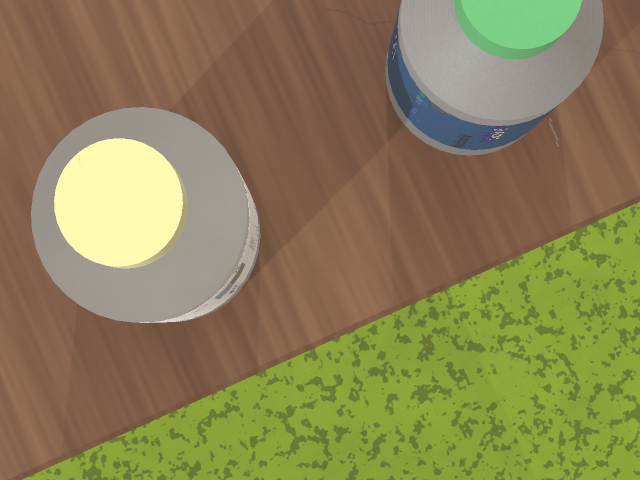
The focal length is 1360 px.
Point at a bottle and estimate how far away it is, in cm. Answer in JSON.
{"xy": [144, 218], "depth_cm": 31.6}
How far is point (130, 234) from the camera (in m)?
0.32
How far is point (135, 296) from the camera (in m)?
0.34
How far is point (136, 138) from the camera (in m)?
0.34
